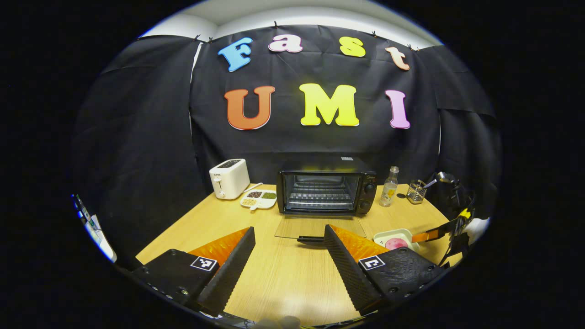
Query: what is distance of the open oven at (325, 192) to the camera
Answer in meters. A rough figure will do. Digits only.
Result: 0.56
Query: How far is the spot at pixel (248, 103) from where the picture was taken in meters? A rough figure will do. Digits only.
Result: 0.73
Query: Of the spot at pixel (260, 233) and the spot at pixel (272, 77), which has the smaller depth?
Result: spot at pixel (260, 233)
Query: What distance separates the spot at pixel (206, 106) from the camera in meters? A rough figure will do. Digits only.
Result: 0.69
